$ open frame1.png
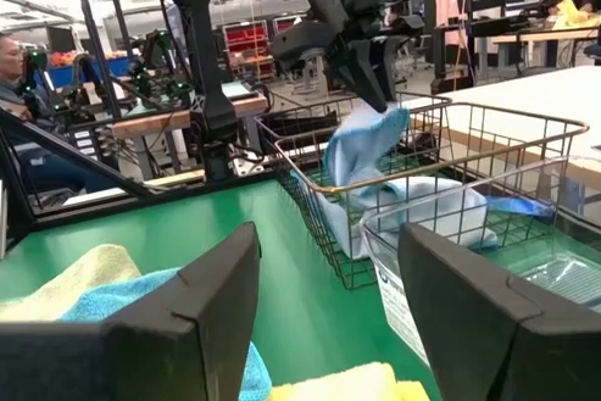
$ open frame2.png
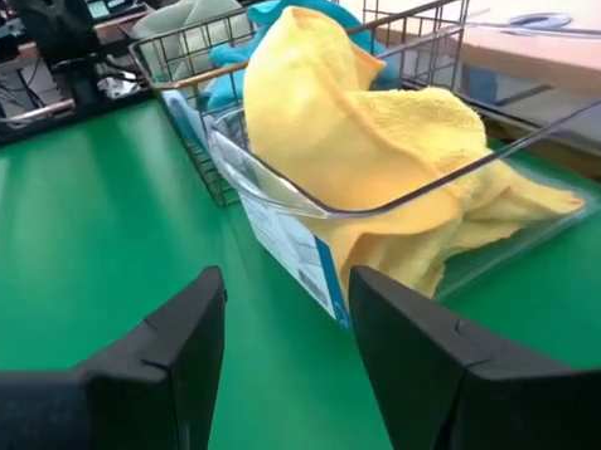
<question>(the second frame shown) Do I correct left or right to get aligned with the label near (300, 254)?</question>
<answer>Pretty sure it's right.</answer>
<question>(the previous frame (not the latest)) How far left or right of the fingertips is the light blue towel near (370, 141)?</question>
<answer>Close to 7.3 cm to the right.</answer>
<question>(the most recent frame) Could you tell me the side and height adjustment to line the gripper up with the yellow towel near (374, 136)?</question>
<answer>Jog 5.4 cm to the right and 2.5 cm up.</answer>
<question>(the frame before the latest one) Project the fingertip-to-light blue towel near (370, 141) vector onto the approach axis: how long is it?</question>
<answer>About 31.6 cm.</answer>
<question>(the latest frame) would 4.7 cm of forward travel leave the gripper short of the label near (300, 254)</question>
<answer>yes</answer>
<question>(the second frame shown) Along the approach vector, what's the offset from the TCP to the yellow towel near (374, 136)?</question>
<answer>Approximately 11.3 cm.</answer>
